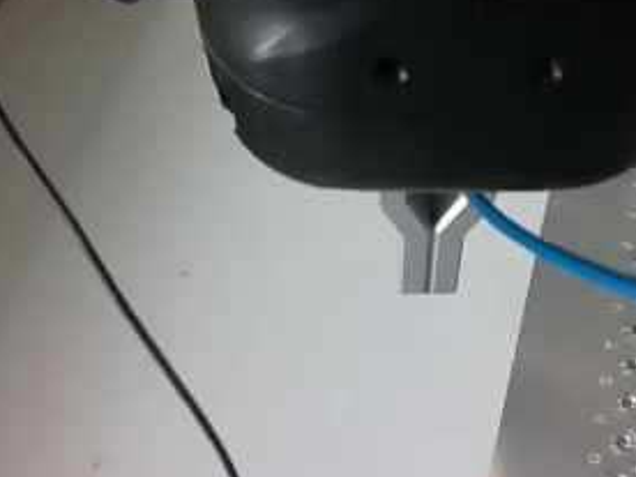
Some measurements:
> what depth is point (614, 222) at
Use cm. Tell me briefly.
39 cm from the camera.
> For this image, determine the depth of point (602, 240). Use cm. Answer in a sentence.
The camera is 39 cm from point (602, 240).
> I'd like to know which is nearer the camera: point (517, 441) or point (28, 102). Answer in a sentence.
Point (517, 441) is closest.
> Tell me the distance from the camera to point (542, 316). Use cm. Tell me briefly.
Roughly 38 cm.
